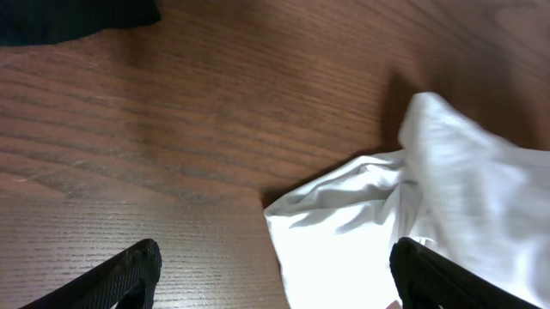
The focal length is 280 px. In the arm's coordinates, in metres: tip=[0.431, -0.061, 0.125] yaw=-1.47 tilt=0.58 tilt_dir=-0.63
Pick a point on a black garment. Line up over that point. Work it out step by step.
Black garment: at (39, 21)
Going straight down, the gripper lands at: (206, 191)
Gap right in the image: about -0.098 m
Gap up in the image: about 0.105 m
Image right, in the arm's axes = (cos(yaw), sin(yaw)) = (cos(-1.47), sin(-1.47)) = (0.101, -0.995)
Image up, in the arm's axes = (-sin(yaw), cos(yaw)) = (0.995, 0.101)
Move = gap right * image right + gap up * image up = -0.098 * (0.101, -0.995) + 0.105 * (0.995, 0.101) = (0.095, 0.108) m
Goal = tip + move = (0.431, -0.061) + (0.095, 0.108) = (0.526, 0.047) m
Distance to move = sqrt(0.095^2 + 0.108^2) = 0.144 m
Lined up already (within 0.02 m)? 0.144 >= 0.02, so no
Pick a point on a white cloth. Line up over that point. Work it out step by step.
White cloth: at (407, 188)
Going straight down, the gripper lands at: (206, 191)
Gap right in the image: about 0.180 m
Gap up in the image: about -0.001 m
Image right, in the arm's axes = (cos(yaw), sin(yaw)) = (cos(-1.47), sin(-1.47)) = (0.101, -0.995)
Image up, in the arm's axes = (-sin(yaw), cos(yaw)) = (0.995, 0.101)
Move = gap right * image right + gap up * image up = 0.180 * (0.101, -0.995) + (-0.001) * (0.995, 0.101) = (0.017, -0.179) m
Goal = tip + move = (0.431, -0.061) + (0.017, -0.179) = (0.448, -0.240) m
Distance to move = sqrt(0.017^2 + (-0.179)^2) = 0.180 m
Lined up already (within 0.02 m)? 0.180 >= 0.02, so no
